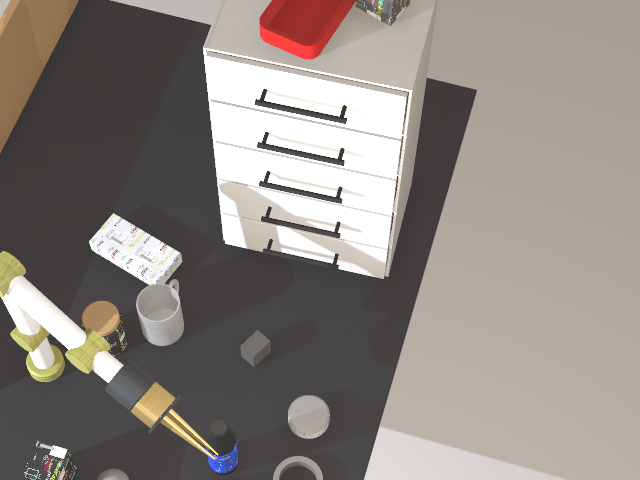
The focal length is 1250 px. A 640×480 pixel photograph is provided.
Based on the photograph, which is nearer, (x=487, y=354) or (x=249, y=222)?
(x=249, y=222)

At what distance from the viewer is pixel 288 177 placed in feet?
8.075

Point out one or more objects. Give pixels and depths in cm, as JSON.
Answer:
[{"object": "block", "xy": [255, 348], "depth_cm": 258.7}, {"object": "can", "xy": [308, 416], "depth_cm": 253.0}]

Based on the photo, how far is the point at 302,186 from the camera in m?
2.477

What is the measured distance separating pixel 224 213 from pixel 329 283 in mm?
278

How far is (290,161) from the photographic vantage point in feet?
7.907

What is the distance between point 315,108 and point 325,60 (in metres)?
0.101

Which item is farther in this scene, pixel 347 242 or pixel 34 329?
pixel 347 242

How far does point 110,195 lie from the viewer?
9.272 ft

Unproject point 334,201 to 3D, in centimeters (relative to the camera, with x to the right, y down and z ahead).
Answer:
(2.8, -7.5, 242.8)

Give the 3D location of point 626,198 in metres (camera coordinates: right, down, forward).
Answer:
(0.956, -0.129, 3.904)

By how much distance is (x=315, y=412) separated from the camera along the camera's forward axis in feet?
8.314

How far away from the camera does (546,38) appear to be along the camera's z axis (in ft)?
13.835

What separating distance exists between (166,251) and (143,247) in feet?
0.168

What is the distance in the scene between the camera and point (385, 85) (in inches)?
84.79

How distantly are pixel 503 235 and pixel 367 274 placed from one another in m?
1.204

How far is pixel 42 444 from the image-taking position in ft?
7.872

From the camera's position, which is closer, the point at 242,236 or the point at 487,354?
the point at 242,236
